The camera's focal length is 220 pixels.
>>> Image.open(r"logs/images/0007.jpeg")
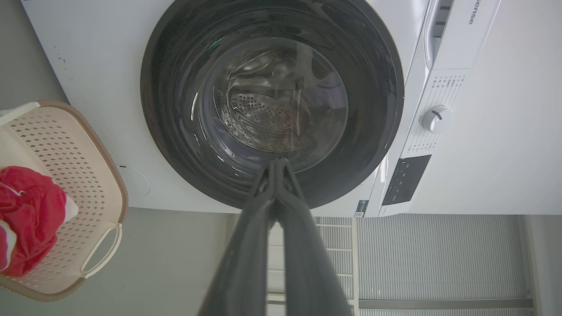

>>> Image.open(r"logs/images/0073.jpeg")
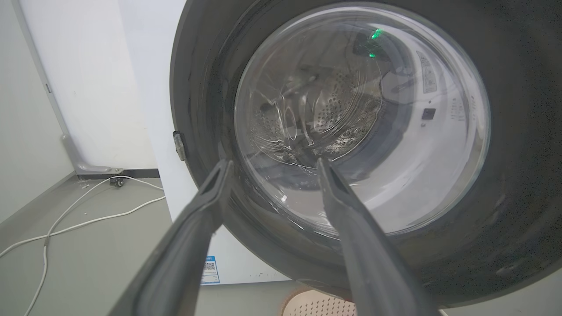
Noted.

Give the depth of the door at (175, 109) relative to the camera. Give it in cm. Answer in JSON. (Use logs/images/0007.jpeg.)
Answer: {"answer_cm": 42.9}
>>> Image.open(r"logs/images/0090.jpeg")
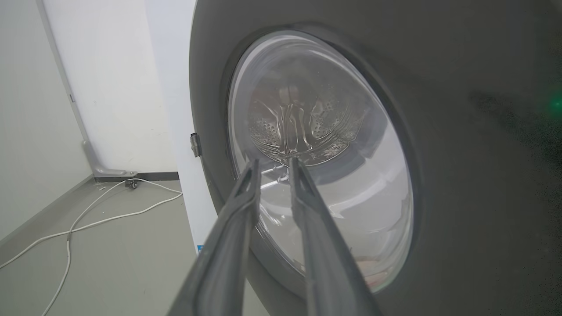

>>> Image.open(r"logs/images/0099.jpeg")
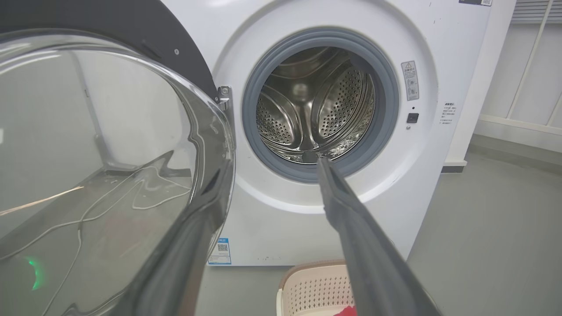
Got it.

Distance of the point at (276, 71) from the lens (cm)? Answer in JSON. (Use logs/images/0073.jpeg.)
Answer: {"answer_cm": 37.2}
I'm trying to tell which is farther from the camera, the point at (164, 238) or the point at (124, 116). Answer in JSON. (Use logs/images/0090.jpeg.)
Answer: {"answer": "point at (124, 116)"}
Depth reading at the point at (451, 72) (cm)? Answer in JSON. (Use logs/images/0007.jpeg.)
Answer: {"answer_cm": 39.5}
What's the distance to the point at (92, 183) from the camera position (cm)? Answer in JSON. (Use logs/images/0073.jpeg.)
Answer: {"answer_cm": 104.3}
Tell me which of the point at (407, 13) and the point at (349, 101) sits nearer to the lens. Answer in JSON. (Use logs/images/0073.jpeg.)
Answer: {"answer": "point at (407, 13)"}
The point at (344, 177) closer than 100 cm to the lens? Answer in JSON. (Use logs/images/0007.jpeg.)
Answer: {"answer": true}
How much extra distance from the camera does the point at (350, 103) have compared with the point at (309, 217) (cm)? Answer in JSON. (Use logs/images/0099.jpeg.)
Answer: {"answer_cm": 25.7}
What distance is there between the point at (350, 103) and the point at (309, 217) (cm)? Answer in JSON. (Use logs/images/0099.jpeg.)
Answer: {"answer_cm": 48.3}
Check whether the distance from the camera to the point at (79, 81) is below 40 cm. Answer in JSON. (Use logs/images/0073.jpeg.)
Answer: {"answer": false}
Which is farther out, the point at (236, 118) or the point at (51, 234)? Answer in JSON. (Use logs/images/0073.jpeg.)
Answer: {"answer": "point at (51, 234)"}
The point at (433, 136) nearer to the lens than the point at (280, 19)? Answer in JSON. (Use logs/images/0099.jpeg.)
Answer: {"answer": false}
